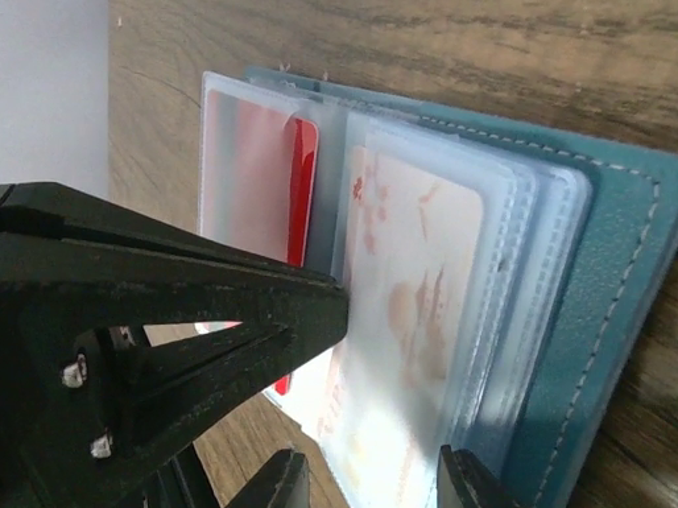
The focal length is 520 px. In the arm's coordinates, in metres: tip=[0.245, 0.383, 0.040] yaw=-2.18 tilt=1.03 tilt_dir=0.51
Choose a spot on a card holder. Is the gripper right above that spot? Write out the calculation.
Card holder: pixel (647, 190)
Going straight down, the gripper lands at: (424, 464)
Offset right in the image ≈ 0.039 m
Offset up in the image ≈ 0.049 m
Image right, in the arm's axes = (cos(yaw), sin(yaw)) = (cos(-2.18), sin(-2.18)) = (-0.572, -0.820)
Image up, in the arm's axes = (-sin(yaw), cos(yaw)) = (0.820, -0.572)
Move = offset right × image right + offset up × image up = 0.039 × (-0.572, -0.820) + 0.049 × (0.820, -0.572) = (0.018, -0.060) m
Target = tip + move = (0.245, 0.383) + (0.018, -0.060) = (0.263, 0.323) m
Distance to move = √(0.018² + (-0.060)²) = 0.063 m
Lined up (within 0.02 m)? 0.063 ≥ 0.02, so no
